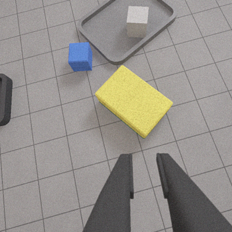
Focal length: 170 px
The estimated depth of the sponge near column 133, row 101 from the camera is 0.220 m.
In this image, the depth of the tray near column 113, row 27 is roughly 0.287 m.
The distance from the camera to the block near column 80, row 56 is 0.250 m.
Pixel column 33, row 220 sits 0.225 m from the camera.
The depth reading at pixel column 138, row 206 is 0.216 m.
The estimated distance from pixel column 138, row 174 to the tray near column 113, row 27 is 0.235 m.
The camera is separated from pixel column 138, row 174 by 0.226 m.
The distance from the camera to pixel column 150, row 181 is 0.222 m.
